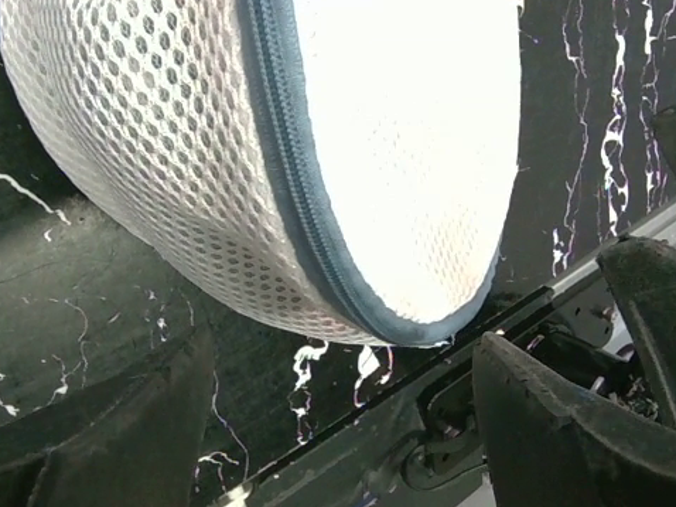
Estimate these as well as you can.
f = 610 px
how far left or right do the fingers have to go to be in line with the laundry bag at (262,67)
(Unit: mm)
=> Left 13 mm.
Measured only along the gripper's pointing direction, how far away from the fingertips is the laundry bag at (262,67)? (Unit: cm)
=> 1.1 cm.
